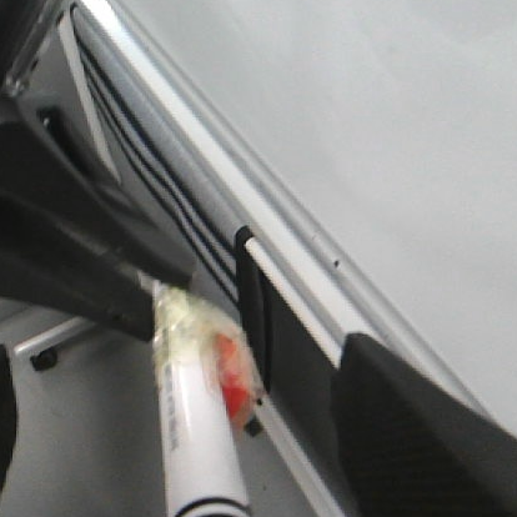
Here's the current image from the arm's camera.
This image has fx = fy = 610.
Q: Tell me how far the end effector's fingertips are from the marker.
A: 9 millimeters
